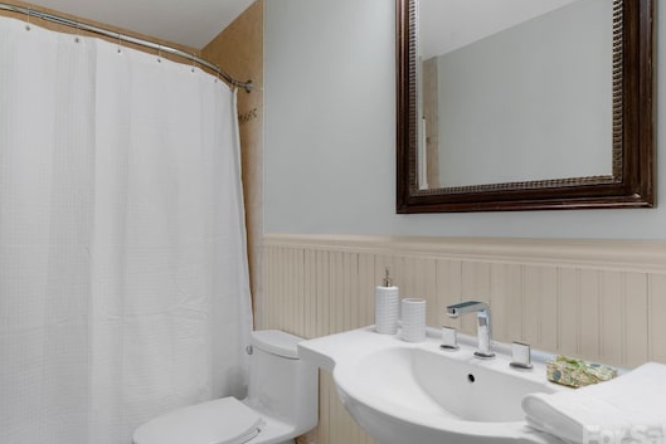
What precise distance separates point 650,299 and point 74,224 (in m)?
1.68

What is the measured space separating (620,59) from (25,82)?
171 cm

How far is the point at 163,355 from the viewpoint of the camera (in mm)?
1607

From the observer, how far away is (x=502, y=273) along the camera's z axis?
107 centimetres

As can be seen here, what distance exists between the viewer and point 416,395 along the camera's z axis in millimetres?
1048

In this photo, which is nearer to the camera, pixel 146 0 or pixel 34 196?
pixel 34 196

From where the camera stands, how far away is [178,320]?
165 centimetres

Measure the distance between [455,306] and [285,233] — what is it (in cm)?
101

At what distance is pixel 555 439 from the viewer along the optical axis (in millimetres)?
607

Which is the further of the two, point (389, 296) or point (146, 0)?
point (146, 0)

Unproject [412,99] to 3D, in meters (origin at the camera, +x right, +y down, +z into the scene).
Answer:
(0.24, -0.38, 1.28)

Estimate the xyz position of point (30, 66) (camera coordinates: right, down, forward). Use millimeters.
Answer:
(-1038, -535, 1337)

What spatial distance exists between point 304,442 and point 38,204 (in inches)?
54.4

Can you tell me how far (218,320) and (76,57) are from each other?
121 cm

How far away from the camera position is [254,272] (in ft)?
6.62

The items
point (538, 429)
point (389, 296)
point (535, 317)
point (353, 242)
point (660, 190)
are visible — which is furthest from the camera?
point (353, 242)

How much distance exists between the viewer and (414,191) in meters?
1.27

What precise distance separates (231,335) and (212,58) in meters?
1.67

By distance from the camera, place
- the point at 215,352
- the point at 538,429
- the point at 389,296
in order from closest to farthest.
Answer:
the point at 538,429 < the point at 389,296 < the point at 215,352

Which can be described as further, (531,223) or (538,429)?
(531,223)

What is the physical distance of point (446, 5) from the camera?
124 cm

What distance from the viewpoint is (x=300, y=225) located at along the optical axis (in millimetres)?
1743

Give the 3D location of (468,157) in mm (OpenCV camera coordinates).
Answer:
(379, -179, 1163)
